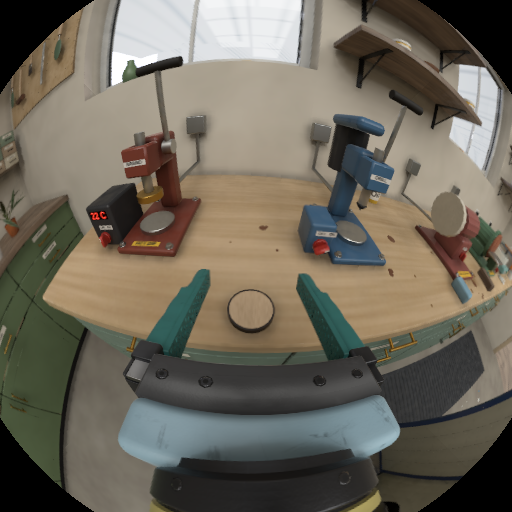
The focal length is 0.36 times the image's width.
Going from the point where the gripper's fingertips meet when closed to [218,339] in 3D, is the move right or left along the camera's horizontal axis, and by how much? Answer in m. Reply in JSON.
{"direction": "left", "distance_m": 0.050}

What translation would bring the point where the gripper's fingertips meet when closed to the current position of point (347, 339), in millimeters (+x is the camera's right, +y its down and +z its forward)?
(49, 21, -87)

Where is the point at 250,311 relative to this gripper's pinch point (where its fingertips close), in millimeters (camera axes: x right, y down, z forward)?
(-6, 58, 87)

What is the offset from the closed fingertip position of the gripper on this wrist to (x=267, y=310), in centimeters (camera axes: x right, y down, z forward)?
(1.9, 5.7, 9.0)

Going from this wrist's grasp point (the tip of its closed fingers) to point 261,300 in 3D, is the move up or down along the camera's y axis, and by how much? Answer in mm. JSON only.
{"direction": "down", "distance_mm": 45}

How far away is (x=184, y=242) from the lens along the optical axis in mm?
370

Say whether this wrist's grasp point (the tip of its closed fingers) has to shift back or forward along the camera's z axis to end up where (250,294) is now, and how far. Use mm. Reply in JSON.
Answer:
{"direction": "forward", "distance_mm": 108}

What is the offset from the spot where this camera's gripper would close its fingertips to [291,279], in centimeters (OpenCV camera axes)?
(6.5, 2.0, 15.0)

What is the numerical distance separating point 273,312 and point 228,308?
0.214 feet

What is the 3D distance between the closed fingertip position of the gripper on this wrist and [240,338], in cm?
11.6

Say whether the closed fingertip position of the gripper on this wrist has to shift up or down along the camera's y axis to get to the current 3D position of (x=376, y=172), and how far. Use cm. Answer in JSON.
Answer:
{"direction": "up", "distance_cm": 17.6}

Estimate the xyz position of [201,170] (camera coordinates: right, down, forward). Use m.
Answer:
(-0.224, -0.352, 0.672)

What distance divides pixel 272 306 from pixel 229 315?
0.211ft

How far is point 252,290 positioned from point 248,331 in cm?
6.7

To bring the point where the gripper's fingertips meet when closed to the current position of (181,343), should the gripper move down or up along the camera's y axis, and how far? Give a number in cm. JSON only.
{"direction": "down", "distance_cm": 2.4}

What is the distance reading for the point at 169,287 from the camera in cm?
28.5

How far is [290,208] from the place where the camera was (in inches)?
19.88

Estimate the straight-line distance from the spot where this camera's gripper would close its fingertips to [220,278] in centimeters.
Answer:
15.5

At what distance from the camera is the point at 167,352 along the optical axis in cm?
6.8

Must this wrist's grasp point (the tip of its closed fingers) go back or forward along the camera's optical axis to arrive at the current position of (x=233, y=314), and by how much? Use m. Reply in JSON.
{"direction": "forward", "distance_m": 0.081}
